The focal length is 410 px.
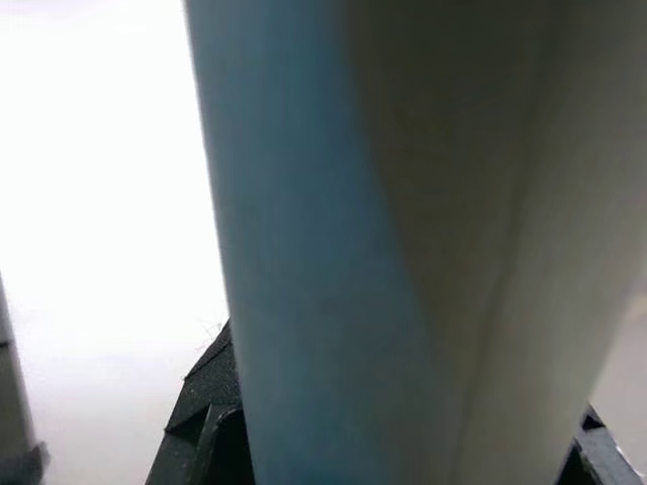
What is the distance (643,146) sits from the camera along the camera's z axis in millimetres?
64

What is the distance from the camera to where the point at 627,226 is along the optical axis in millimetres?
69

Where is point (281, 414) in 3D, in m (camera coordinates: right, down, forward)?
(-0.006, 0.028, 0.065)

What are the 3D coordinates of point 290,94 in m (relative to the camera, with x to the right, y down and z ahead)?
(-0.005, -0.022, 0.063)

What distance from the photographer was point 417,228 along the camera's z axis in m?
0.06

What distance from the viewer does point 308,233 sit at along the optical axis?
0.07 metres

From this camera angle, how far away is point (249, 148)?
0.213 ft

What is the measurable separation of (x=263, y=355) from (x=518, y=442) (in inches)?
1.77

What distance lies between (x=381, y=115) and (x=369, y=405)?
4.3cm

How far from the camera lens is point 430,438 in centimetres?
6.8

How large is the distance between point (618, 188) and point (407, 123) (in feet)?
0.11

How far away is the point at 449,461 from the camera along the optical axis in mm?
69

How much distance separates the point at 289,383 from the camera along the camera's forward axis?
0.195 feet

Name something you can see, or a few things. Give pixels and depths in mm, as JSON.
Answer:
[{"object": "leg", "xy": [405, 244], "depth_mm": 63}]

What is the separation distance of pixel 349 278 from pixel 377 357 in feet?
0.06
